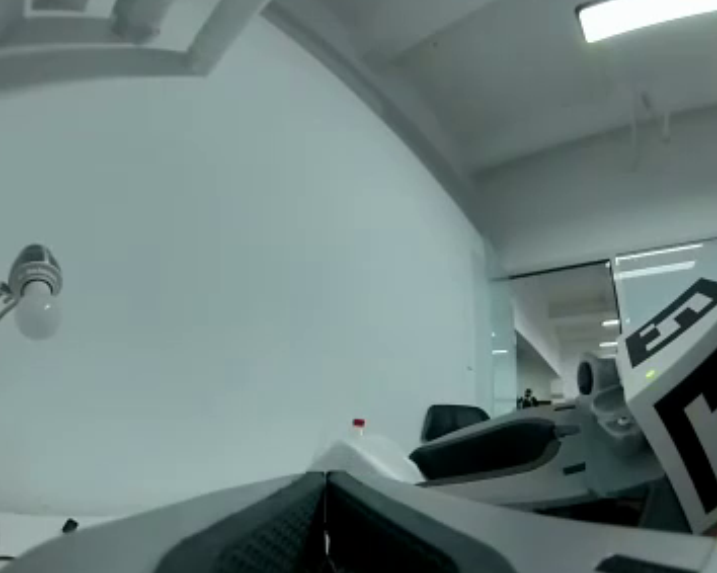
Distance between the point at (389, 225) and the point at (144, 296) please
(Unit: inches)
Approx. 39.5 inches

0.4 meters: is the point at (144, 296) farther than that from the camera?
Yes

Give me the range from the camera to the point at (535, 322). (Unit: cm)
Approx. 442.0 centimeters

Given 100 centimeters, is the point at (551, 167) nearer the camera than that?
No

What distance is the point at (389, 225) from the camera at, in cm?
Approx. 132.0 centimeters

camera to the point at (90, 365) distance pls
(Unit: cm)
Approx. 43.1 centimeters

